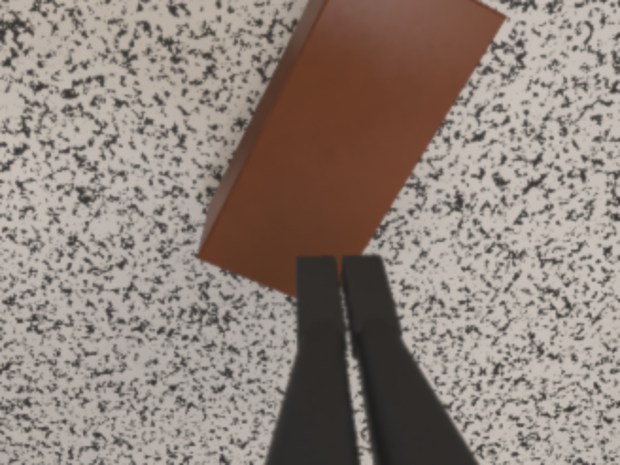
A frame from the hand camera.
the block near (x=344, y=114)-the spot at (x=477, y=191) closer to camera	The block near (x=344, y=114).
distance camera to the spot at (x=594, y=350)	28.8 cm.
nearer the camera, the spot at (x=505, y=424) or the spot at (x=65, y=229)	The spot at (x=65, y=229).
